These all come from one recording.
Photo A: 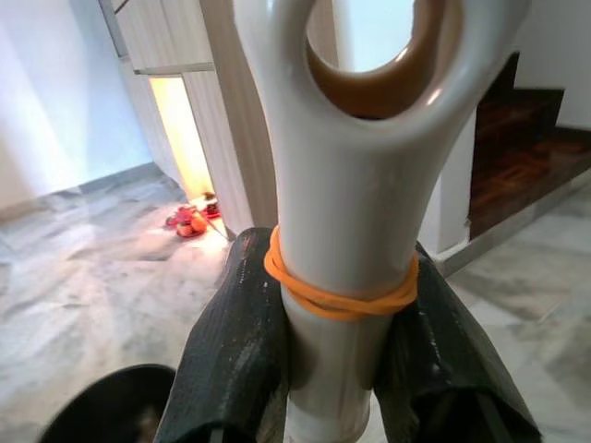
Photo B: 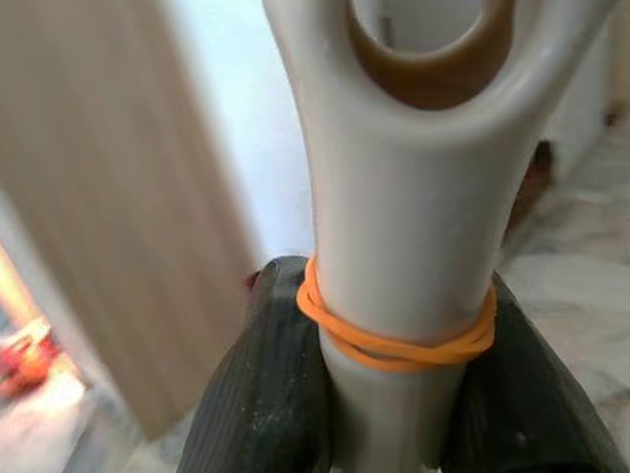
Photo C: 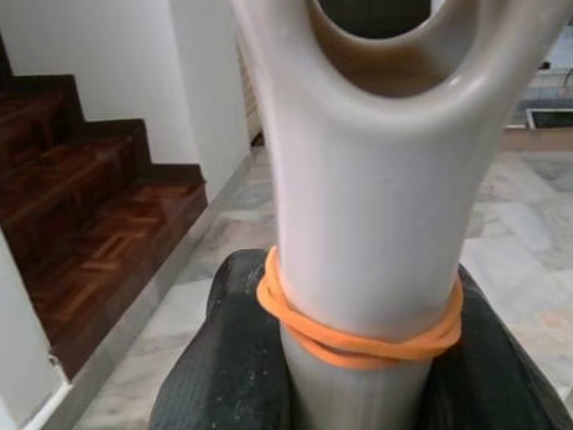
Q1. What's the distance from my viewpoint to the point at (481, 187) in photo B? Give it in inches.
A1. around 2.6 in

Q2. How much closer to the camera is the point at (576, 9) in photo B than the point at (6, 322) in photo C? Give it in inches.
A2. 33.0 in

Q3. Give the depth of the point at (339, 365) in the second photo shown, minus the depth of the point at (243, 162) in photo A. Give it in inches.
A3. -44.7 in

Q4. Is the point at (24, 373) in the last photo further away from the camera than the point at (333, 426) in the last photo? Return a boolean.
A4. true

